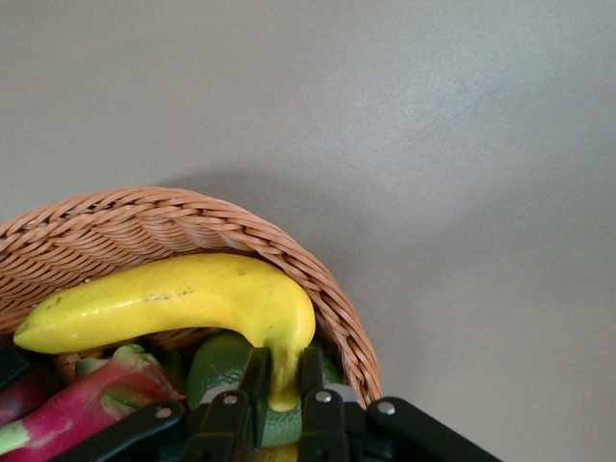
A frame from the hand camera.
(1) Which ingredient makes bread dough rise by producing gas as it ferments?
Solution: Yeast
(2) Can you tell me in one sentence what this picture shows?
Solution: A black gripper is at the stem of a yellow banana in a wicker basket that also holds a pink dragon fruit and other produce, on a plain grey surface.
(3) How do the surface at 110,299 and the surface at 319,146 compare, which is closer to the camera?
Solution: The surface at 110,299
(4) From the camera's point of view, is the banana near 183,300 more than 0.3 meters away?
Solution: No
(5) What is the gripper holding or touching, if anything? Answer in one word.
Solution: Banana
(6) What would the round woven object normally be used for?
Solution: Holding or carrying things
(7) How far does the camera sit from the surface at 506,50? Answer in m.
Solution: About 0.240 meters
